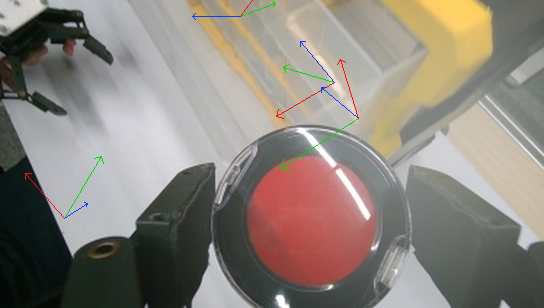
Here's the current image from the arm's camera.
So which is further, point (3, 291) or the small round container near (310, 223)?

point (3, 291)

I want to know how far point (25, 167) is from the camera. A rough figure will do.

~53 cm

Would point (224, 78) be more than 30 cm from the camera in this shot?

yes

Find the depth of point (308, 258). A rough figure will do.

~8 cm

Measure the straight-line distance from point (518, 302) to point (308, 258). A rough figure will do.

~4 cm

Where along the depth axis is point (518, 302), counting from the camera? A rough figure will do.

~6 cm

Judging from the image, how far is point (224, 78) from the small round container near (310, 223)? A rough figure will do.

~43 cm

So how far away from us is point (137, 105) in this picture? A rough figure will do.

~47 cm

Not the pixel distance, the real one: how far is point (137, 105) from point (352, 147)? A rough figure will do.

~45 cm

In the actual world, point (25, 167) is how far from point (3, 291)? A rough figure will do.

~20 cm

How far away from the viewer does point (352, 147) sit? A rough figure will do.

~9 cm

